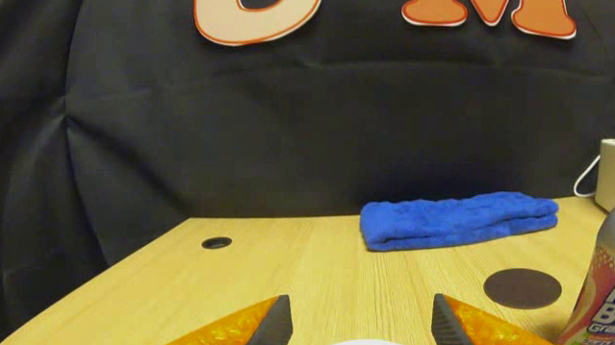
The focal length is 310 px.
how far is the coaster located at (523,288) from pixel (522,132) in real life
About 14.9in.
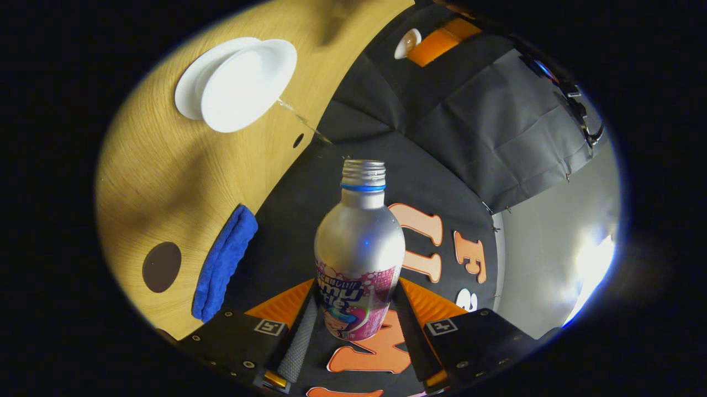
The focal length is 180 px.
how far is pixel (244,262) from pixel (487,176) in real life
About 51.3in.
